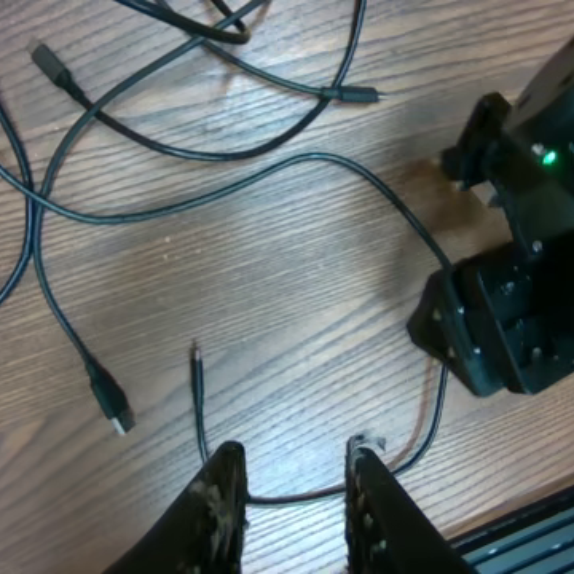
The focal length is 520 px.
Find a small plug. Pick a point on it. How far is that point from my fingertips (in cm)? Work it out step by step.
Where the fingertips would meet: pixel (299, 471), depth ≈ 9.5 cm
Small plug: pixel (109, 396), depth ≈ 32.2 cm
Ahead = object depth - fingertip depth = 32.2 - 9.5 = 22.7 cm
Right of the fingertips ≈ -12.1 cm
Down from the fingertips ≈ 3.4 cm
Total distance = √(ahead² + right² + down²) = √(22.7² + (-12.1)² + 3.4²) = 25.9 cm
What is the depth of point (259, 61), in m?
0.308
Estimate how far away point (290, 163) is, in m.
0.320
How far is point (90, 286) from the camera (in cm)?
31.6
